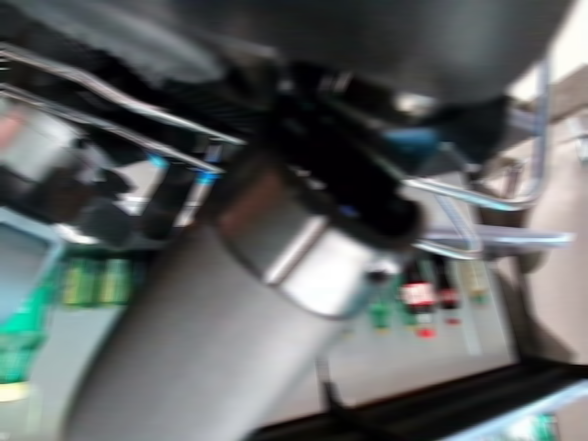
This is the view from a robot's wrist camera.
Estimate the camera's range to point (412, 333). approximately 841 mm
